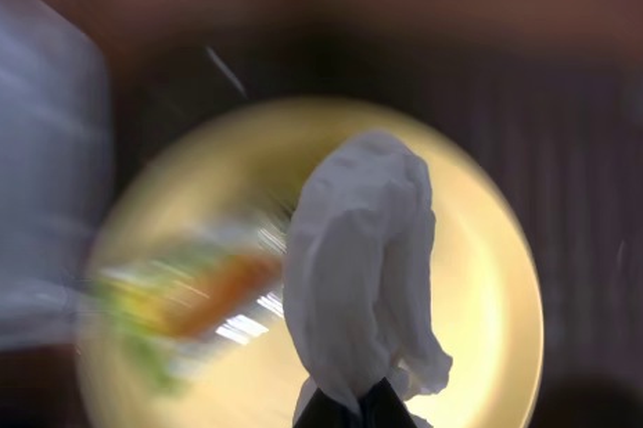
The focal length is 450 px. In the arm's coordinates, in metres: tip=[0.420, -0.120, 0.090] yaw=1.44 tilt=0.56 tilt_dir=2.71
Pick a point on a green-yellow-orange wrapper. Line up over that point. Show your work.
Green-yellow-orange wrapper: pixel (187, 297)
Spot straight below the gripper: (305, 336)
Gap right in the picture: about -0.046 m
Gap up in the picture: about 0.016 m
Picture right, in the arm's axes = (cos(yaw), sin(yaw)) = (cos(1.44), sin(1.44)) = (0.130, 0.991)
Picture up, in the arm's axes = (-sin(yaw), cos(yaw)) = (-0.991, 0.130)
Move = gap right * picture right + gap up * picture up = -0.046 * (0.130, 0.991) + 0.016 * (-0.991, 0.130) = (-0.022, -0.044) m
Target = tip + move = (0.420, -0.120) + (-0.022, -0.044) = (0.398, -0.164) m
Distance to move = sqrt((-0.022)^2 + (-0.044)^2) = 0.049 m
Lined up before the move (within 0.02 m)? 0.049 >= 0.02, so no
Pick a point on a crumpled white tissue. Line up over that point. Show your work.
Crumpled white tissue: pixel (367, 252)
Spot straight below the gripper: (305, 336)
Gap right in the picture: about 0.001 m
Gap up in the picture: about 0.029 m
Picture right, in the arm's axes = (cos(yaw), sin(yaw)) = (cos(1.44), sin(1.44)) = (0.130, 0.991)
Picture up, in the arm's axes = (-sin(yaw), cos(yaw)) = (-0.991, 0.130)
Move = gap right * picture right + gap up * picture up = 0.001 * (0.130, 0.991) + 0.029 * (-0.991, 0.130) = (-0.029, 0.005) m
Target = tip + move = (0.420, -0.120) + (-0.029, 0.005) = (0.391, -0.115) m
Distance to move = sqrt((-0.029)^2 + 0.005^2) = 0.029 m
Lined up before the move (within 0.02 m)? 0.029 >= 0.02, so no
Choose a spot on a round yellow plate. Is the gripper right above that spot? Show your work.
Round yellow plate: pixel (485, 266)
Spot straight below the gripper: (305, 336)
Gap right in the picture: about 0.076 m
Gap up in the picture: about 0.029 m
Picture right, in the arm's axes = (cos(yaw), sin(yaw)) = (cos(1.44), sin(1.44)) = (0.130, 0.991)
Picture up, in the arm's axes = (-sin(yaw), cos(yaw)) = (-0.991, 0.130)
Move = gap right * picture right + gap up * picture up = 0.076 * (0.130, 0.991) + 0.029 * (-0.991, 0.130) = (-0.019, 0.079) m
Target = tip + move = (0.420, -0.120) + (-0.019, 0.079) = (0.401, -0.041) m
Distance to move = sqrt((-0.019)^2 + 0.079^2) = 0.081 m
Lined up (within 0.02 m)? 0.081 >= 0.02, so no
